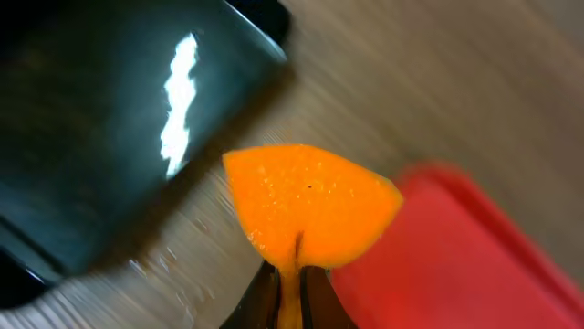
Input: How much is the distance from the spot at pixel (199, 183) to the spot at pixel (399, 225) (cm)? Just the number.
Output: 16.9
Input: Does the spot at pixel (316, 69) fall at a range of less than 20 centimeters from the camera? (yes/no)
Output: No.
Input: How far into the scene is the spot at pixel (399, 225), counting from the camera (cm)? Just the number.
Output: 25.1
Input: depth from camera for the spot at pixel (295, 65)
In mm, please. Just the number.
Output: 268
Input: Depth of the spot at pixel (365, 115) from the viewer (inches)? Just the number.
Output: 10.6
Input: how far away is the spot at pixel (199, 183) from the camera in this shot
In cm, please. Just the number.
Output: 23.4
